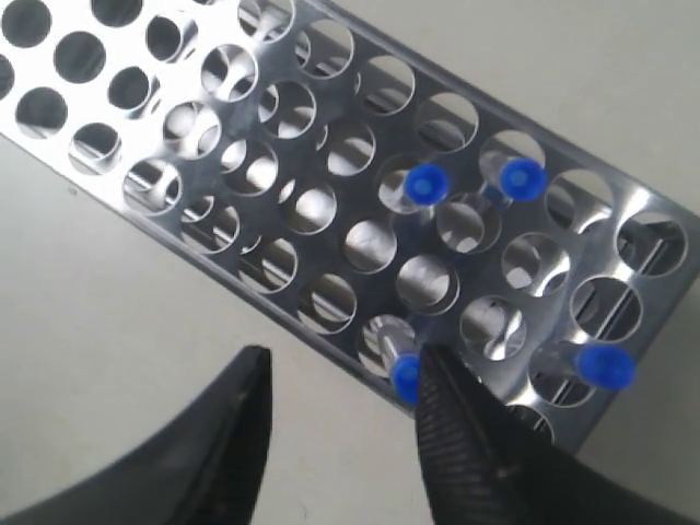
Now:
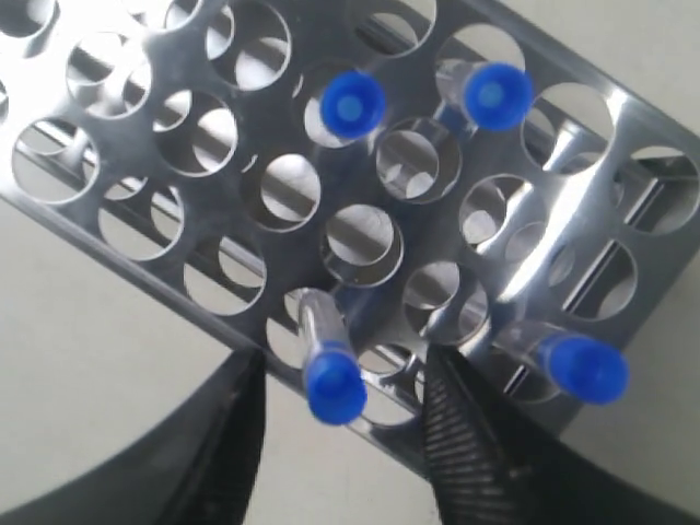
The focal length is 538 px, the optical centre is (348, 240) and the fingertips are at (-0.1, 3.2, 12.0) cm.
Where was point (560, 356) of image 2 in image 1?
[586, 359]
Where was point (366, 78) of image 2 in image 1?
[433, 166]
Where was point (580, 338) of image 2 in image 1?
[600, 346]
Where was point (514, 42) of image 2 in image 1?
[536, 143]
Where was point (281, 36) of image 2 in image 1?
[364, 138]
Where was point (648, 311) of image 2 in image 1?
[653, 334]
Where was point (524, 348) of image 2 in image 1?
[563, 365]
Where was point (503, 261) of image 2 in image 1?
[537, 299]
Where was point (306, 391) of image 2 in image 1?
[394, 394]
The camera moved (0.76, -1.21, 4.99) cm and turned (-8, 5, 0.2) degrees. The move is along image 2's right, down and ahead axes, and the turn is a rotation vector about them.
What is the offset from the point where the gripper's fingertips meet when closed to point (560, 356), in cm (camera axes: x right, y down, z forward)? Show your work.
Same point in image 1: (586, 359)
Lens distortion: small
Without the rotation = (586, 359) rotated by (8, -5, -0.2) degrees = (528, 279)
Parallax in y = 279 - 356 = -77 px
Pixels from centre = 279 - 240 = 39 px
Depth = (focal length · move down - pixels from centre · move ahead) / parallax = (538 · (-1.21) - 39 · 4.99) / (-77) = (-650.98 - 194.61) / (-77) = -845.59 / (-77) = 11.0 cm
Right of the camera = (x - centre x) · depth / focal length = (560 - 348) · 11.0 / 538 = 4.3 cm
Down from the camera = (y - centre y) · depth / focal length = (356 - 240) · 11.0 / 538 = 2.4 cm
Offset = (right, down, depth) - fingertips = (4.3, 2.4, 11.0) - (-0.1, 3.2, 12.0) = (4.4, -0.8, -1.0) cm
If I closed now, would that point be between the fingertips? maybe
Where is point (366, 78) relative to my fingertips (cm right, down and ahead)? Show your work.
Same point in image 1: (433, 166)
Lens distortion: small
Without the rotation = (433, 166) rotated by (8, -5, -0.2) degrees = (387, 88)
Parallax in x = 387 - 366 = 21 px
Pixels from centre = 387 - 348 = 39 px
Depth = (focal length · move right - pixels from centre · move ahead) / parallax = (538 · 0.76 - 39 · 4.99) / 21 = (408.88 - 194.61) / 21 = 214.27 / 21 = 10.2 cm
Right of the camera = (x - centre x) · depth / focal length = (366 - 348) · 10.2 / 538 = 0.3 cm
Down from the camera = (y - centre y) · depth / focal length = (78 - 240) · 10.2 / 538 = -3.1 cm
Offset = (right, down, depth) - fingertips = (0.3, -3.1, 10.2) - (-0.1, 3.2, 12.0) = (0.4, -6.3, -1.8) cm
If I closed now, would that point be between the fingertips? no
